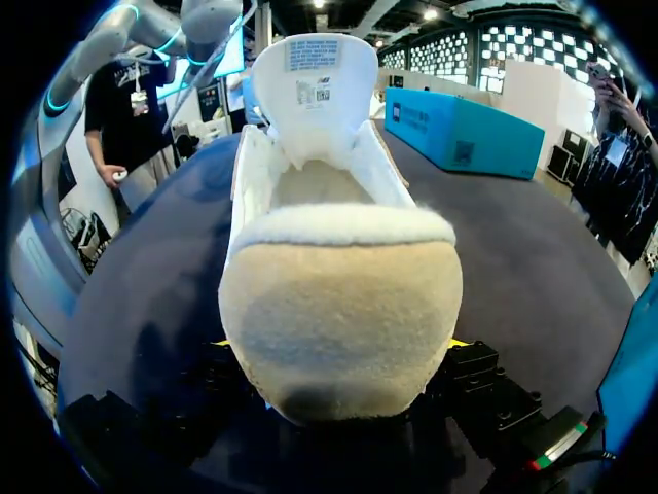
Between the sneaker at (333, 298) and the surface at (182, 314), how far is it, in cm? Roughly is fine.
~17 cm
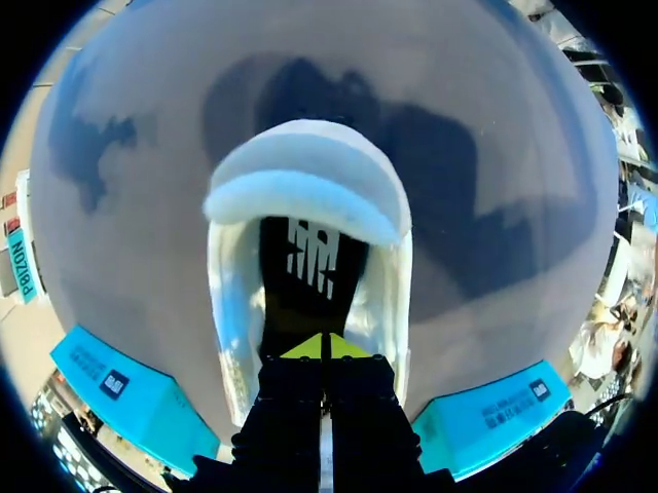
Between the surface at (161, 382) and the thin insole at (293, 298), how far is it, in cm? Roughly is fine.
~31 cm
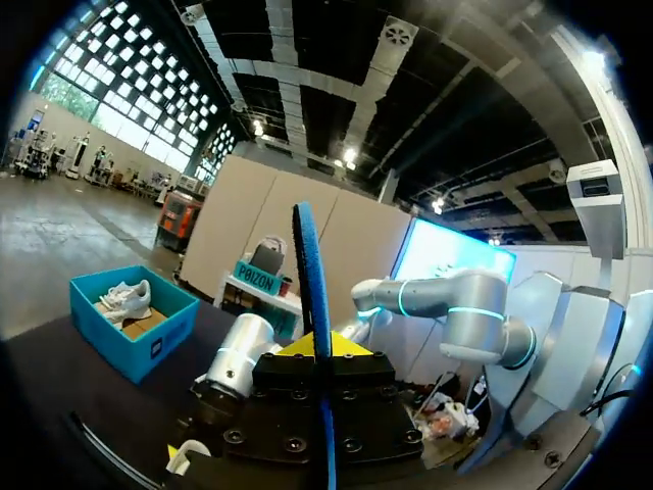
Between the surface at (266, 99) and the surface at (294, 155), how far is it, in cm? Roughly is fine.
~268 cm
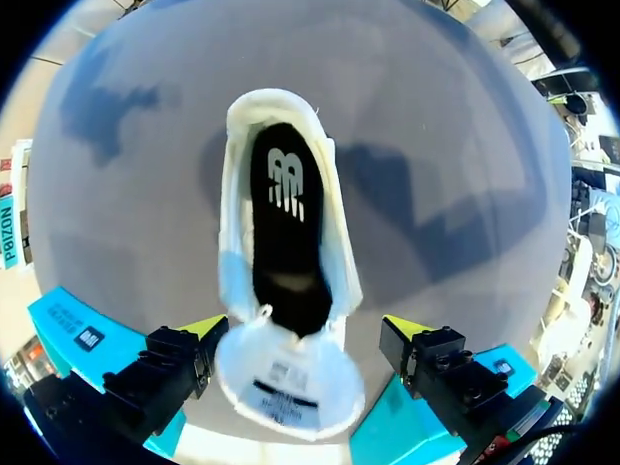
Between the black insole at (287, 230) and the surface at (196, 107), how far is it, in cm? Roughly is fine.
~18 cm
